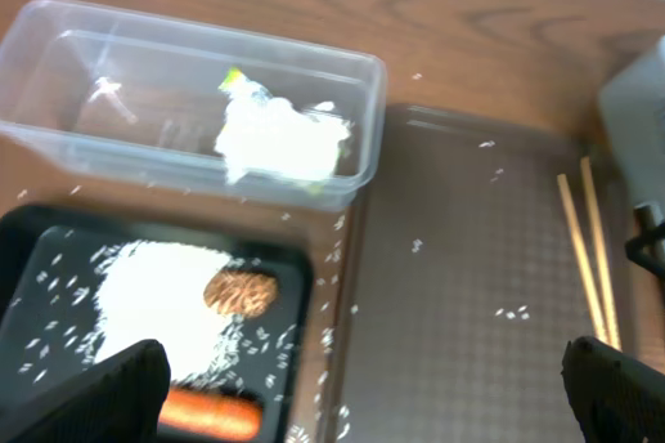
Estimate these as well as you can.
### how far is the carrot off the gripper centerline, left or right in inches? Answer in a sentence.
With respect to the gripper tips, the lateral displacement of the carrot is 4.7 inches left.

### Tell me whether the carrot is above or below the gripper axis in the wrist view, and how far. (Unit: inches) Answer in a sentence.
In the gripper frame, the carrot's up/down displacement from the approach line is 8.6 inches down.

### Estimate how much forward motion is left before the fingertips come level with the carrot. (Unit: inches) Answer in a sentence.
Along the tool axis, the carrot sits beyond the tool tip by 6.0 inches.

